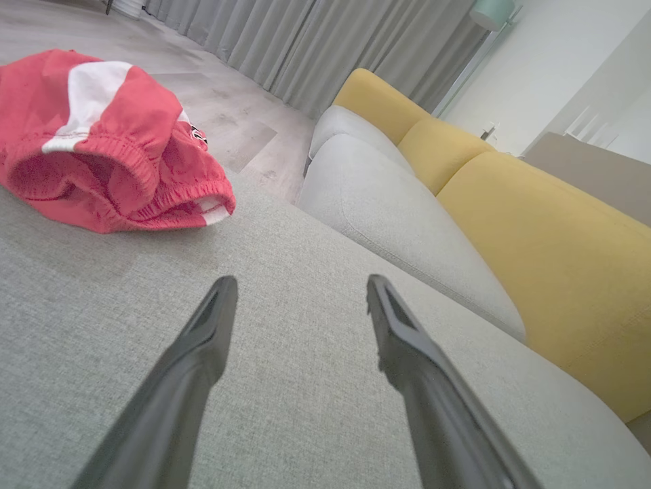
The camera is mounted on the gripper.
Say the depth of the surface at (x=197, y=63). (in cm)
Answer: 264.7 centimeters
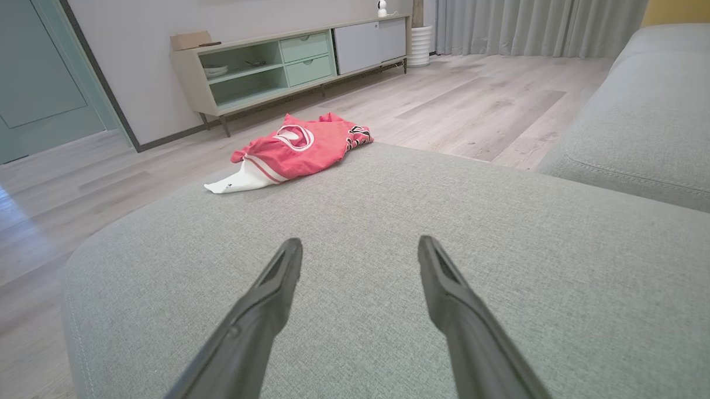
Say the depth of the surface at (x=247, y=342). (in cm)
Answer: 6.5 centimeters
